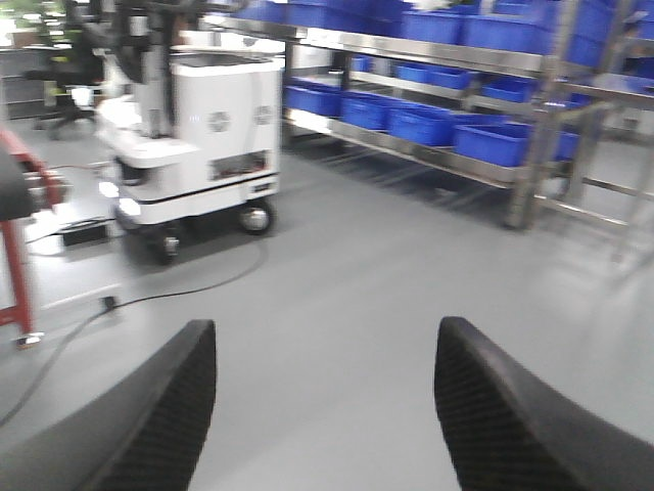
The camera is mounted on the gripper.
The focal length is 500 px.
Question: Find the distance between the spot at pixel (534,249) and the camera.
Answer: 2.60 m, roughly.

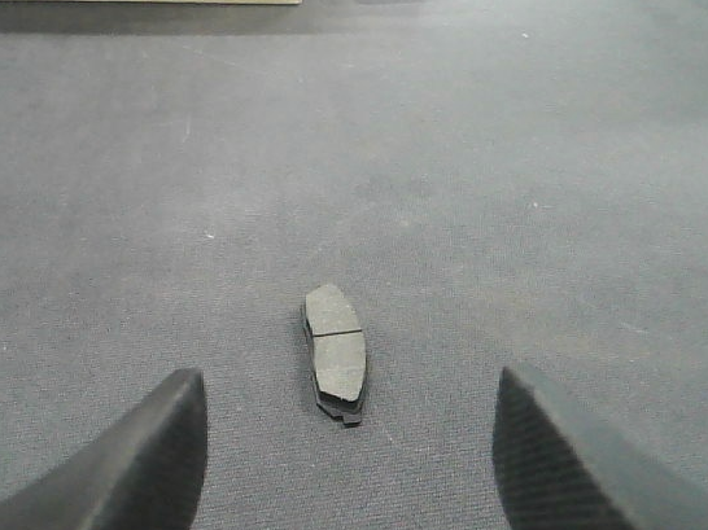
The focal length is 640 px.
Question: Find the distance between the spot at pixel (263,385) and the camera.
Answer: 0.39 m, roughly.

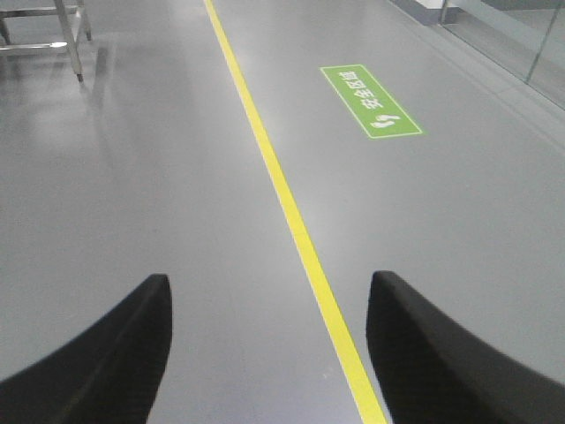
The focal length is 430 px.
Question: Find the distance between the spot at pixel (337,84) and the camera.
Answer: 2.37 m, roughly.

